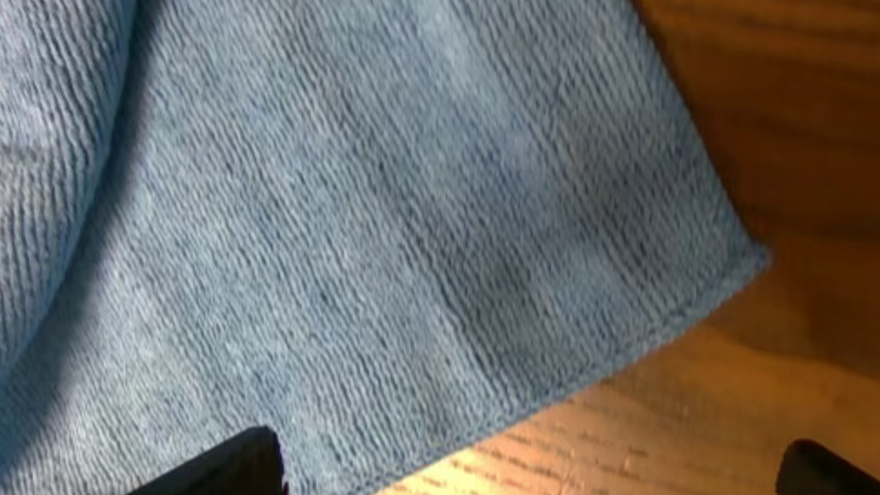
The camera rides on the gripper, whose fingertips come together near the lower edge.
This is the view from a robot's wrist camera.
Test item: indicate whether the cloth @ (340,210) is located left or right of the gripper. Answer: left
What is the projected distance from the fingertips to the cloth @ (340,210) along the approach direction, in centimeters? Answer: 5.8 centimetres
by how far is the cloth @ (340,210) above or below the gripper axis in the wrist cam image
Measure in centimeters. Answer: up 2.6 centimetres
